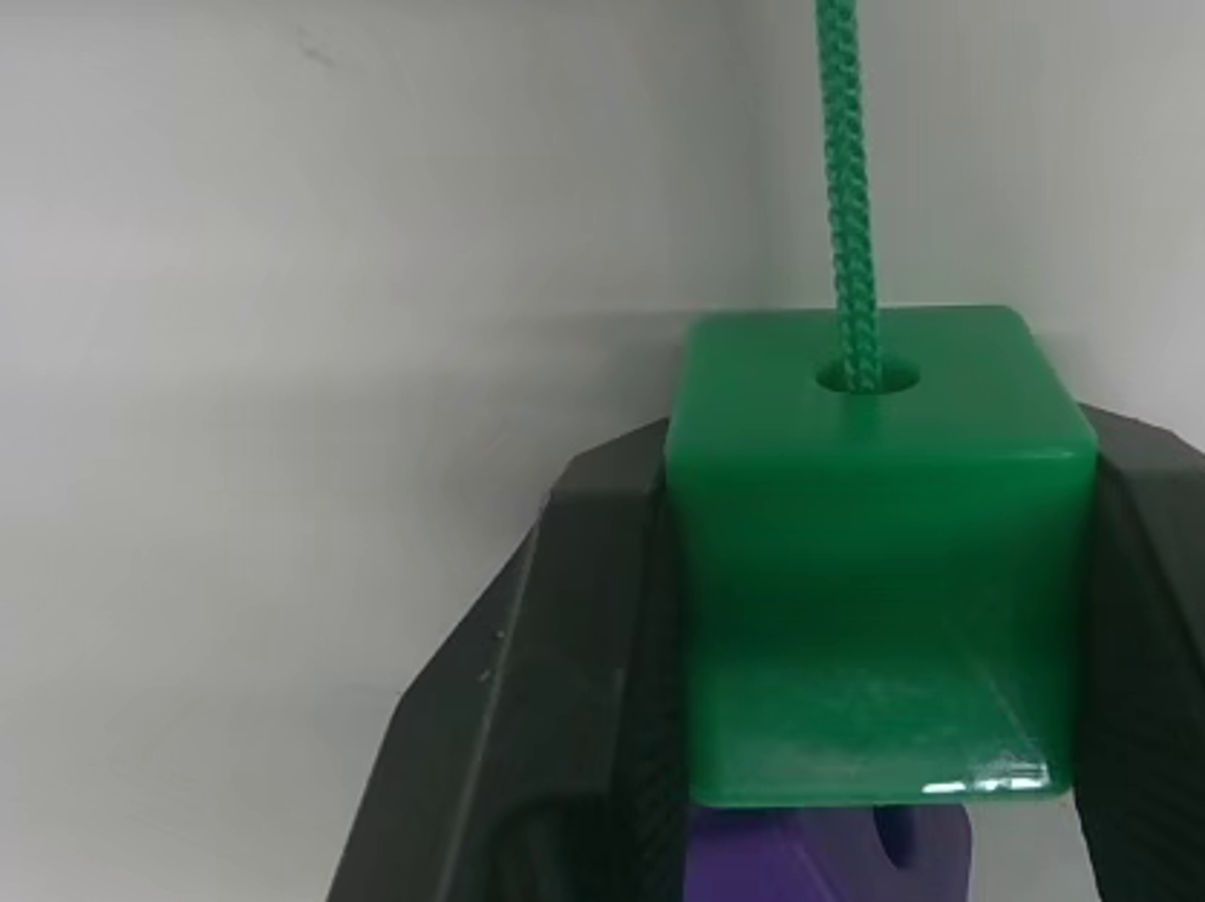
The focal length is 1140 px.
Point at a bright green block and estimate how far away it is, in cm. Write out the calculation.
Location: (883, 546)
Endpoints: (879, 397), (890, 803)
Span in the image = sqrt((890 - 879)^2 + (803 - 397)^2) = 406 px
Actual span: about 2.9 cm
Depth = focal length * actual span / span in the image = 1140 * 2.9 / 406 = 8.1 cm
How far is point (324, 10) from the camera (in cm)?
8.7
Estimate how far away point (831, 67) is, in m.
0.075
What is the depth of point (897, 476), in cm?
7.3
